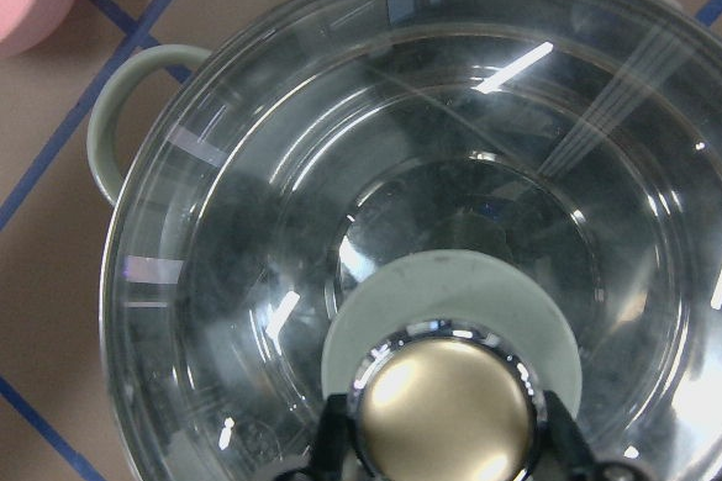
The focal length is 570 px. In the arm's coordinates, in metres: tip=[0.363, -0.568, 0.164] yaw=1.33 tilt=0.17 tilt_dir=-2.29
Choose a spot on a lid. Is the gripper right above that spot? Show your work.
Lid: pixel (514, 109)
Where the gripper would land: (440, 423)
Gap right in the picture ≈ 0.025 m
Gap up in the picture ≈ 0.101 m
Picture right, in the arm's axes = (cos(yaw), sin(yaw)) = (cos(1.33), sin(1.33)) = (0.238, 0.971)
Picture up, in the arm's axes = (-sin(yaw), cos(yaw)) = (-0.971, 0.238)
Move = gap right · picture right + gap up · picture up = 0.025 · (0.238, 0.971) + 0.101 · (-0.971, 0.238) = (-0.092, 0.048) m
Target = tip + move = (0.363, -0.568) + (-0.092, 0.048) = (0.271, -0.520) m
Distance to move = √((-0.092)² + 0.048²) = 0.104 m
Lined up (within 0.02 m)? 0.104 ≥ 0.02, so no
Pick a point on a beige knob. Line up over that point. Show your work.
Beige knob: pixel (446, 419)
Where the gripper would land: (440, 423)
Gap right in the picture ≈ 0.003 m
Gap up in the picture ≈ 0.010 m
Picture right, in the arm's axes = (cos(yaw), sin(yaw)) = (cos(1.33), sin(1.33)) = (0.238, 0.971)
Picture up, in the arm's axes = (-sin(yaw), cos(yaw)) = (-0.971, 0.238)
Move = gap right · picture right + gap up · picture up = 0.003 · (0.238, 0.971) + 0.010 · (-0.971, 0.238) = (-0.009, 0.005) m
Target = tip + move = (0.363, -0.568) + (-0.009, 0.005) = (0.354, -0.563) m
Distance to move = √((-0.009)² + 0.005²) = 0.010 m
Lined up already (within 0.02 m)? 0.010 < 0.02, so yes
